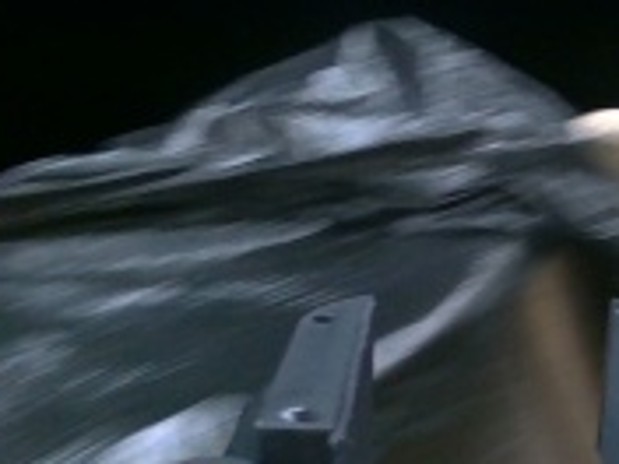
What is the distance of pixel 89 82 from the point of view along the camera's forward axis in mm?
1190

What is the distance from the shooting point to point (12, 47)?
1147mm

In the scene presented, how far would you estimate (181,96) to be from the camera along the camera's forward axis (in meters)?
1.234

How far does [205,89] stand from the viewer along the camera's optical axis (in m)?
1.242

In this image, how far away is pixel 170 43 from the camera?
47.36 inches

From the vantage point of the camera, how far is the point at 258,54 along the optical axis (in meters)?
1.246

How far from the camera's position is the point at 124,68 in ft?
3.927

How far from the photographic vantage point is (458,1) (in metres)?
1.312

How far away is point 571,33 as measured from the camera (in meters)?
1.395

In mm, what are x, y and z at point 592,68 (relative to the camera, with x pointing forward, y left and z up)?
(1431, -541, 313)
